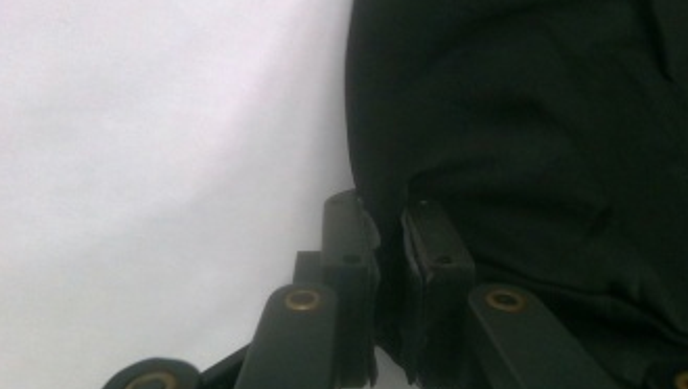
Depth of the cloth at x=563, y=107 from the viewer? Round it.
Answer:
7 inches
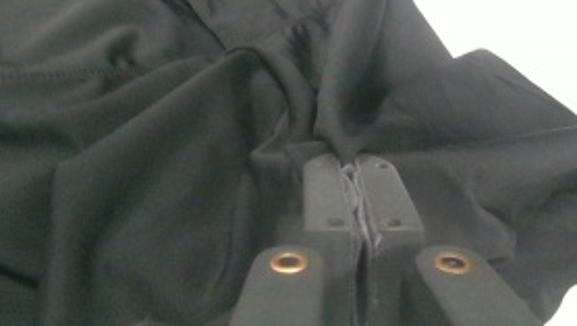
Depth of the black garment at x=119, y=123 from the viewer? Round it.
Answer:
6 inches
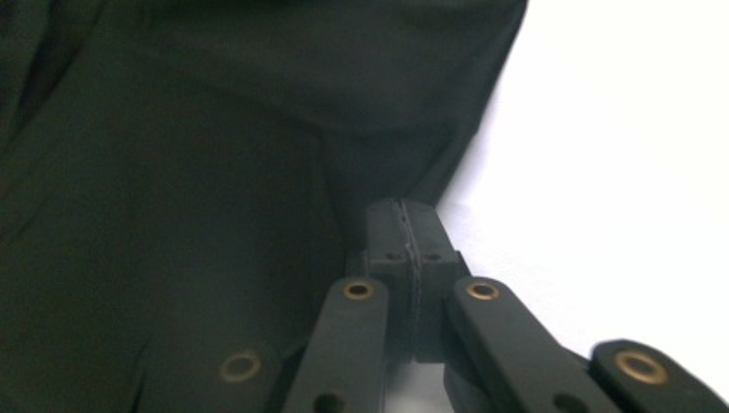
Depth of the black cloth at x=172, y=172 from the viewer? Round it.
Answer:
7 inches
